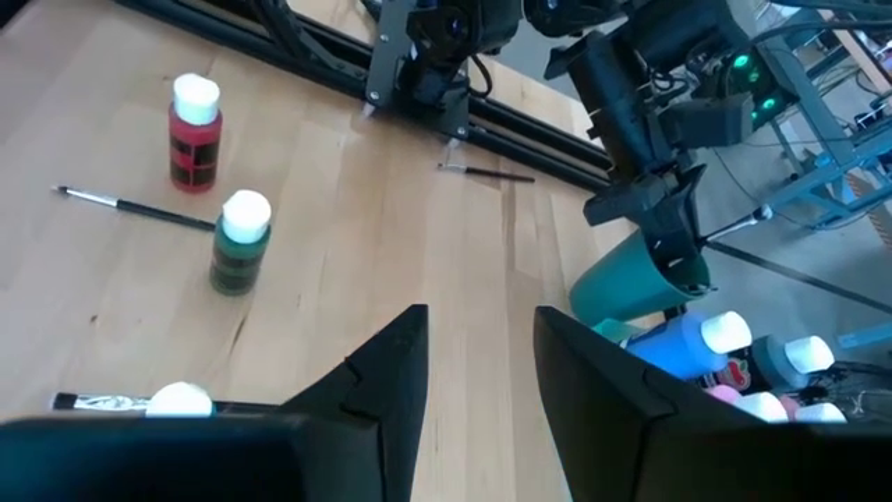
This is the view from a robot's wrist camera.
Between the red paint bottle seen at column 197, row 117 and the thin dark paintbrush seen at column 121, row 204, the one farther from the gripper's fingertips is the thin dark paintbrush.
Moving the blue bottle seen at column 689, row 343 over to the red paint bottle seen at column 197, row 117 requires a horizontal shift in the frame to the left.
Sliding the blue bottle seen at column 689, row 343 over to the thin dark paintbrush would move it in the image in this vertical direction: up.
